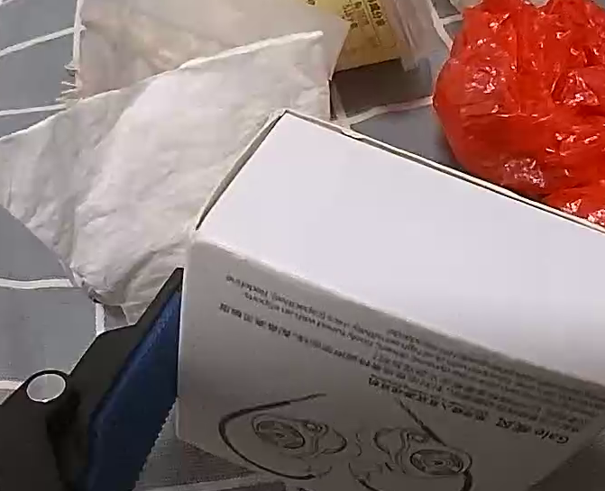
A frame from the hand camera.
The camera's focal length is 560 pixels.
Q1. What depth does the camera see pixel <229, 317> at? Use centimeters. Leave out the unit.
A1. 8.6

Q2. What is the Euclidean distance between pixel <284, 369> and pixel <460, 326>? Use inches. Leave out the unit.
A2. 1.2

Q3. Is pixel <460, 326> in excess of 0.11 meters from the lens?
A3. no

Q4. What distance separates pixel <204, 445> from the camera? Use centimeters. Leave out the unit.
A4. 11.7

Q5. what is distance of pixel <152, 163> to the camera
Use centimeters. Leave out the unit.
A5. 11.9

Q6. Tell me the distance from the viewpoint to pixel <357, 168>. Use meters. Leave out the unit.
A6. 0.094

